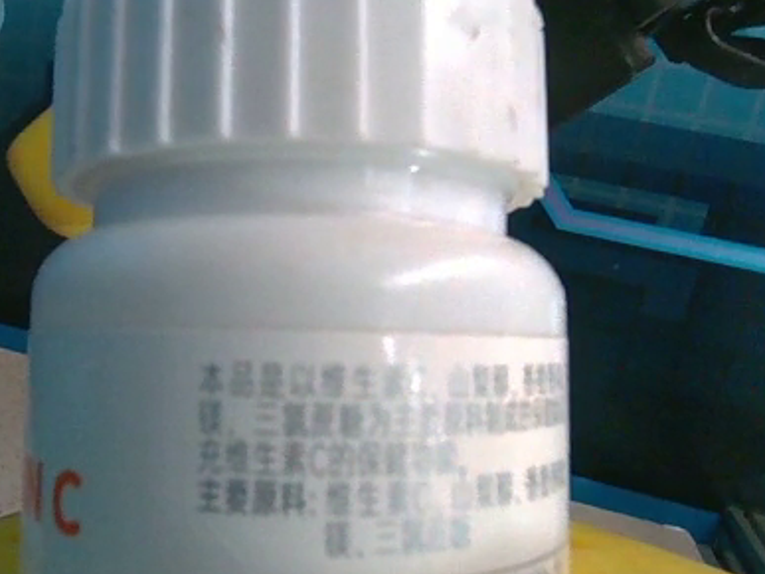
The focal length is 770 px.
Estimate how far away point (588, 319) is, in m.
0.625
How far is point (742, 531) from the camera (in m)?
0.598
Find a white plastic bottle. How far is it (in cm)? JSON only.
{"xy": [297, 511], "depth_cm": 4.4}
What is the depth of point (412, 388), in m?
0.047
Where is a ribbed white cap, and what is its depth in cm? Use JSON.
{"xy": [265, 36], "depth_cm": 4.9}
